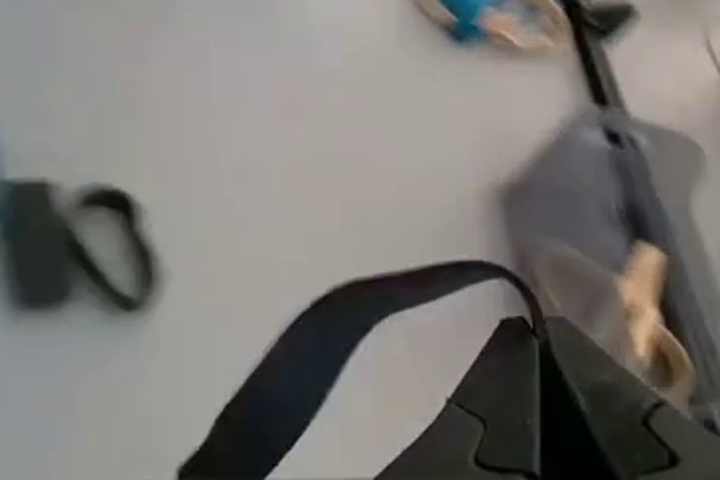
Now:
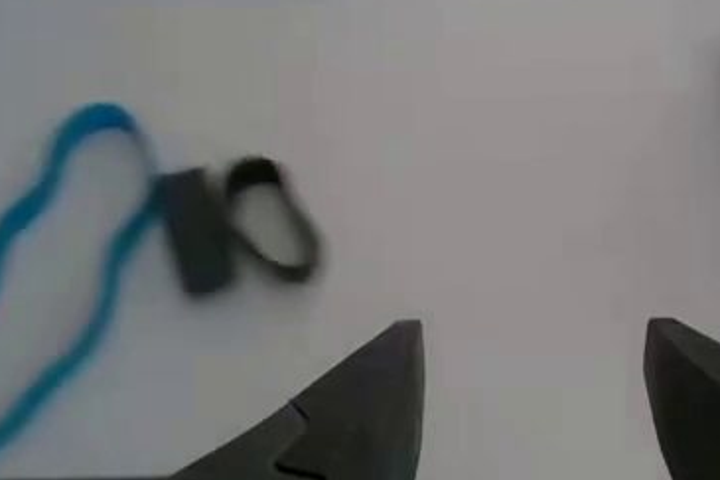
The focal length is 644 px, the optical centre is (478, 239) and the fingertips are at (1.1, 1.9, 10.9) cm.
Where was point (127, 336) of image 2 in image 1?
out of view
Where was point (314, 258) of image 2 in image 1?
[150, 292]
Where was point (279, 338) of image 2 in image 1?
[106, 361]
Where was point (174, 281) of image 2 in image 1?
[1, 289]
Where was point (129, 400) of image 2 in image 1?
out of view
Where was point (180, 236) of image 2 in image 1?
[20, 247]
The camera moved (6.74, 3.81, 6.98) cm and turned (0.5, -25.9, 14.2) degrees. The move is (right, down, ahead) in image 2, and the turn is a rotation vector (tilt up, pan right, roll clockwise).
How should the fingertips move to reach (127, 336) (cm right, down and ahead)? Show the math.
Same point in image 1: out of view, so can't triangulate
Depth ~ 23.9 cm
Right of the camera ~ -13.2 cm
Down from the camera ~ 3.6 cm
Offset = (right, down, depth) - fingertips = (-13.2, 3.6, 23.9) - (1.1, 1.9, 10.9) = (-14.3, 1.7, 13.0) cm
Between the fingers? no
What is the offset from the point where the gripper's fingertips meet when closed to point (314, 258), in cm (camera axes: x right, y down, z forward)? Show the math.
Same point in image 1: (150, 292)
Lens distortion: small
Corrected for the turn = (150, 292) rotated by (-0.5, 25.9, -14.2) degrees = (484, 329)
Parallax in x = 484 - 314 = 170 px
Pixels from centre = 484 - 478 = 6 px
Depth = (focal length * move right - pixels from centre * move ahead) / parallax = (644 * 6.74 - 6 * 6.98) / 170 = (4340.56 - 41.88) / 170 = 4298.68 / 170 = 25.3 cm
Right of the camera = (x - centre x) * depth / focal length = (314 - 478) * 25.3 / 644 = -6.4 cm
Down from the camera = (y - centre y) * depth / focal length = (258 - 239) * 25.3 / 644 = 0.7 cm
Offset = (right, down, depth) - fingertips = (-6.4, 0.7, 25.3) - (1.1, 1.9, 10.9) = (-7.5, -1.2, 14.4) cm
Between the fingers? no
